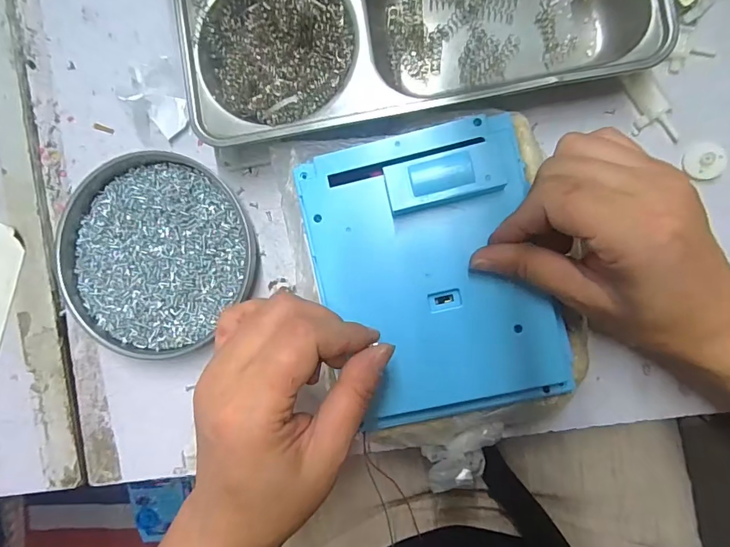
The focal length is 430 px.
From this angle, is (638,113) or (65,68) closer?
(638,113)

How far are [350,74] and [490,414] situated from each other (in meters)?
0.22

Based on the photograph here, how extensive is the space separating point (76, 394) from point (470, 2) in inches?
15.41

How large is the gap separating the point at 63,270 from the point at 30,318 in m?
0.06

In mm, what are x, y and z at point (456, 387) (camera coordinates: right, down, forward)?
(50, 63, 240)

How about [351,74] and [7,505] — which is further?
[7,505]

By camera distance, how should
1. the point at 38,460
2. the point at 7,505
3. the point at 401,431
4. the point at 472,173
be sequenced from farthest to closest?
the point at 7,505 → the point at 38,460 → the point at 401,431 → the point at 472,173

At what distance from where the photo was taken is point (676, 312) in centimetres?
18.6

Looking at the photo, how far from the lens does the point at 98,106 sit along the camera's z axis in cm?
32.3

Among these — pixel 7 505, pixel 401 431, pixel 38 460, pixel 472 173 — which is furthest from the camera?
pixel 7 505

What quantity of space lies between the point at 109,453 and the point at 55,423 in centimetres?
4.4

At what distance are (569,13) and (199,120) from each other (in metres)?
0.24

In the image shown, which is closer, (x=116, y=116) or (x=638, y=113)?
(x=638, y=113)

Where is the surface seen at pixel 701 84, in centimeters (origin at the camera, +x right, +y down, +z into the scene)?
(21.3, -12.0, 27.6)

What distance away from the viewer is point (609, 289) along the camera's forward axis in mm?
196

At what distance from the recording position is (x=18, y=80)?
0.33 meters

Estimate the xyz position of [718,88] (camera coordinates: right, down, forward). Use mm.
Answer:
(223, -117, 275)

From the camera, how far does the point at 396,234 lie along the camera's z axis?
240 mm

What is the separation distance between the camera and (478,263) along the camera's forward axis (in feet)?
0.71

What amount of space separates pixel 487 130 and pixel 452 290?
0.09 m

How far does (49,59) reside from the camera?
1.076 ft

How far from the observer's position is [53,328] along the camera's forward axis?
321mm

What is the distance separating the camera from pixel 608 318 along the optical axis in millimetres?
202
